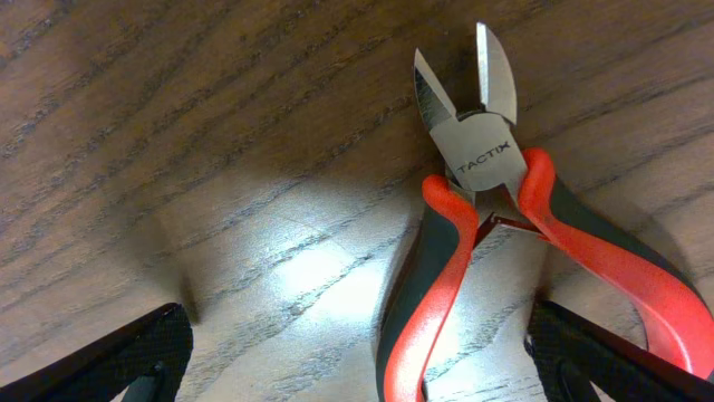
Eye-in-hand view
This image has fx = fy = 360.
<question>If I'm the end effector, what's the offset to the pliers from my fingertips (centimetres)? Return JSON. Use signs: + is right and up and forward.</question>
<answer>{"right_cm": 2.6, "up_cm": 4.8, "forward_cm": -0.7}</answer>
